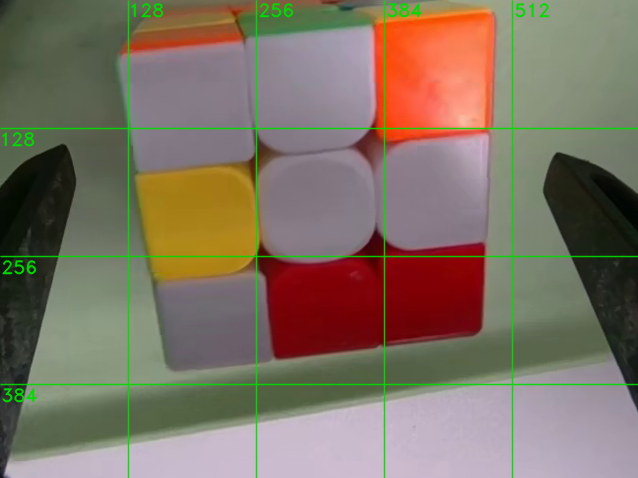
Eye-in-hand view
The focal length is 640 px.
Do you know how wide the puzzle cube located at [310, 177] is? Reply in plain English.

That'd be about 1.8 centimetres.

